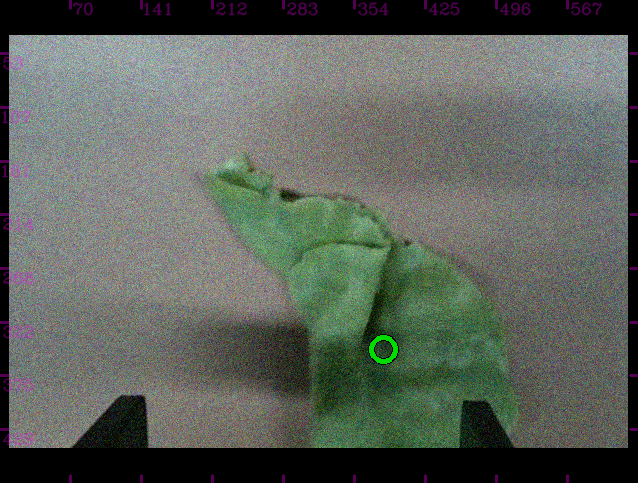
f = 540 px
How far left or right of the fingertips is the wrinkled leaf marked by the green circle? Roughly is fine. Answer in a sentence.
The sideways correction needed to align the end effector with the wrinkled leaf marked by the green circle is 3 cm right.
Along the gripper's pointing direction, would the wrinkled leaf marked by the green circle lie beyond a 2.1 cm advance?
Yes.
